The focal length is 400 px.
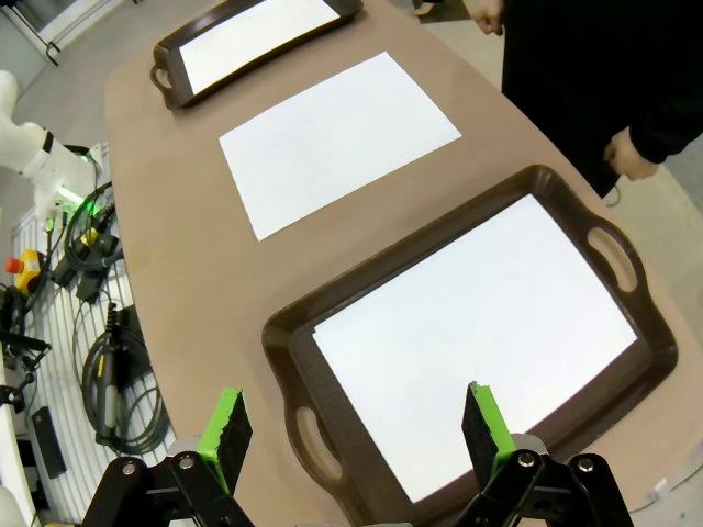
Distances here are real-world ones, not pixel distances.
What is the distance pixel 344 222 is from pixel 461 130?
0.202 m

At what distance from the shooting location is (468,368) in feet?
1.266

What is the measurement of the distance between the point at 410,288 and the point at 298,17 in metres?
0.579

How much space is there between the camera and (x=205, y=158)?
22.22 inches

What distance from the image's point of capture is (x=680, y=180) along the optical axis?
120.4cm

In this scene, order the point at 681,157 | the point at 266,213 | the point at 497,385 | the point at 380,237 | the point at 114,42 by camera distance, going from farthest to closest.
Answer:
1. the point at 114,42
2. the point at 681,157
3. the point at 266,213
4. the point at 380,237
5. the point at 497,385

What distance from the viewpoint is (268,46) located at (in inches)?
24.67

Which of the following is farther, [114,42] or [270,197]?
[114,42]

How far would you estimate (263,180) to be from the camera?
0.524m

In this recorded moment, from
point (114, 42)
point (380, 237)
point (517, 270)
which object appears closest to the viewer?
point (517, 270)

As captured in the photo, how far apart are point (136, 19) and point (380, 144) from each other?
364.9 centimetres

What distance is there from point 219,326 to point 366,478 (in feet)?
0.815

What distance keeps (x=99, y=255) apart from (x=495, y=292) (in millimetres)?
757

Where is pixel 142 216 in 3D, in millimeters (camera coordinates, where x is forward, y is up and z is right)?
(555, 91, -330)

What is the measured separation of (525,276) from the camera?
0.405m

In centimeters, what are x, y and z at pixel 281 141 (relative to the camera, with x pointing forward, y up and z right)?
(54.3, 19.2, -10.3)

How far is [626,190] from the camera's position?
124.7 cm

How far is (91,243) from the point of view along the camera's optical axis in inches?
28.72

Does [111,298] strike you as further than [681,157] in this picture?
No

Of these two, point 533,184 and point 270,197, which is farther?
point 270,197

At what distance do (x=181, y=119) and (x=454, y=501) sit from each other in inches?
27.32

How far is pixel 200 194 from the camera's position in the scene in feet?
1.777

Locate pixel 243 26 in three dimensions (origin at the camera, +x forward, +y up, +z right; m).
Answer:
(0.673, 0.502, -0.223)
